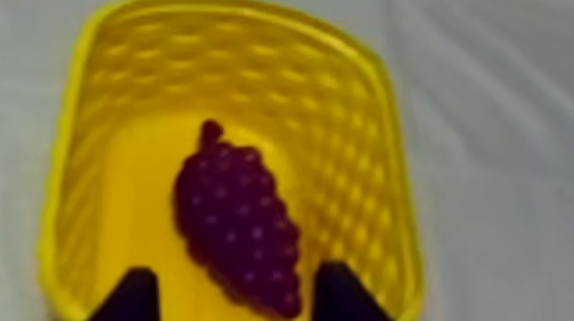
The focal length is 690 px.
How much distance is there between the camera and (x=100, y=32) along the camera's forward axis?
35.0 centimetres

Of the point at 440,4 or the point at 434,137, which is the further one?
the point at 440,4

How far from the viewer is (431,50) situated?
55.2cm

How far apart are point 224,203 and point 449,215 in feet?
0.569

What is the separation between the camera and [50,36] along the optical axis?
1.511 ft

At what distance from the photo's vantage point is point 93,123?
0.378m

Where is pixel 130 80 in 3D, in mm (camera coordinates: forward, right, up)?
(406, -94, 48)

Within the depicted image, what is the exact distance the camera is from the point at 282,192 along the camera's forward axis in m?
0.440

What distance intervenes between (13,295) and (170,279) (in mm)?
91

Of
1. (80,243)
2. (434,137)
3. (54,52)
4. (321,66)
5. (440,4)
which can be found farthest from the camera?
(440,4)

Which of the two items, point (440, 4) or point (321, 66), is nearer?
point (321, 66)

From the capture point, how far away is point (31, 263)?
37.2 centimetres

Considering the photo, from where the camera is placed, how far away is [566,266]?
0.470m

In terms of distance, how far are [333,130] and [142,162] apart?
12.0 cm

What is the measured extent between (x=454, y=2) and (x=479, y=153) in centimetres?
16.1

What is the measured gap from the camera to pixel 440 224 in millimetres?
461

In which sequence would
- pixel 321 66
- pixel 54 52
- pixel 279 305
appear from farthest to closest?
pixel 54 52, pixel 321 66, pixel 279 305

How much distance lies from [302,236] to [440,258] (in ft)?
0.319

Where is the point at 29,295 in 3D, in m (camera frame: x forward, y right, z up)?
(0.362, -0.143, -0.076)

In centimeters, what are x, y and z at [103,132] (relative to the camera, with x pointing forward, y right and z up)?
(40.7, -11.1, 1.7)

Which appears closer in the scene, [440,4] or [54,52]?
[54,52]

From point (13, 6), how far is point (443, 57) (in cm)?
34.1

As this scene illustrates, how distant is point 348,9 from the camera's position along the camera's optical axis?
0.553m
